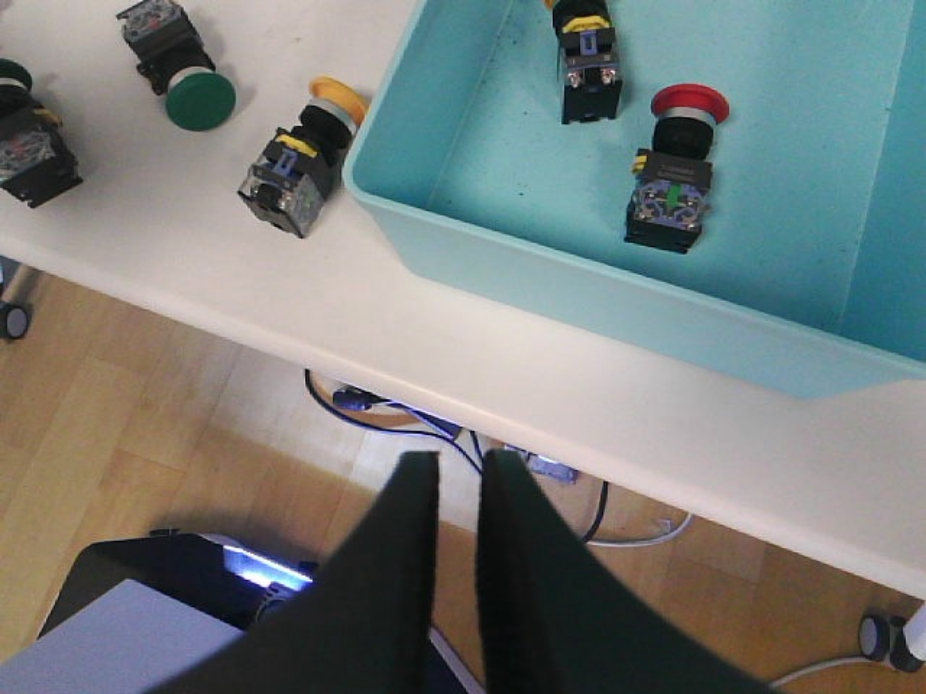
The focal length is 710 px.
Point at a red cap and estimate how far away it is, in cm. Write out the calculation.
Location: (702, 97)
Endpoints: (655, 96), (728, 106)
Span in pixels = √((728 - 655)² + (106 - 96)²) = 74 px
Actual span ≈ 3.6 cm
Distance = focal length · actual span / span in pixels = 710 · 3.6 / 74 = 34.5 cm
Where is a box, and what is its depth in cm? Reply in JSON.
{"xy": [499, 201], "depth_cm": 38.4}
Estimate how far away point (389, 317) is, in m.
0.374
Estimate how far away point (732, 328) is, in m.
0.275
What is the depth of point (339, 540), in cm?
107.0
